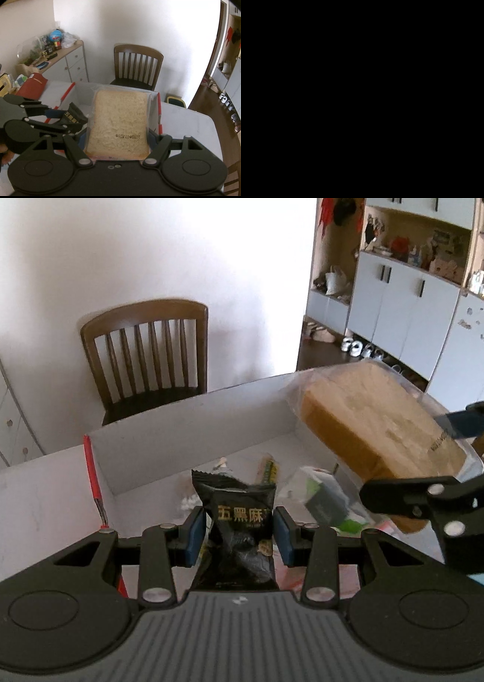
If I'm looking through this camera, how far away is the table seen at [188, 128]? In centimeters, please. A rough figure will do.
roughly 34cm
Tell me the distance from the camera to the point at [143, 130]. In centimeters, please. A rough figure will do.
roughly 12cm
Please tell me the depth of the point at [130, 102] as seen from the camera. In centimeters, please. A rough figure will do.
roughly 14cm
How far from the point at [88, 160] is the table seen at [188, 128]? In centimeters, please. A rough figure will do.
roughly 40cm
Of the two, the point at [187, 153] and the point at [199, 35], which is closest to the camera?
the point at [187, 153]
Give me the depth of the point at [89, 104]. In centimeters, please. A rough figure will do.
roughly 41cm
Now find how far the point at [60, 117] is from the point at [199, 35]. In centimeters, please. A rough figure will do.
roughly 111cm
